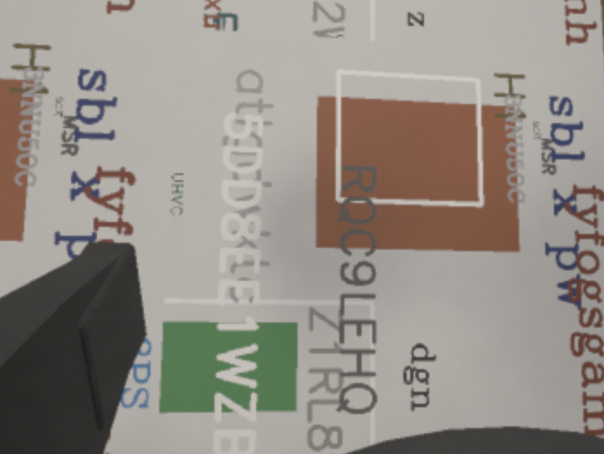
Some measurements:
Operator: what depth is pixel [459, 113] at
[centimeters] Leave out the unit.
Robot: 18.1
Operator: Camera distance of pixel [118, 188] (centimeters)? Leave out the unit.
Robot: 17.1
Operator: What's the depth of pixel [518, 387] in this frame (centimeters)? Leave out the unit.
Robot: 17.2
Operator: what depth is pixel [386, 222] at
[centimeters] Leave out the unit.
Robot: 17.5
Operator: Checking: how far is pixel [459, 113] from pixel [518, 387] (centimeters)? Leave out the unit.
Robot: 7.4
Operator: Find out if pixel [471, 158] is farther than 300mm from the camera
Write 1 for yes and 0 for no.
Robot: 0
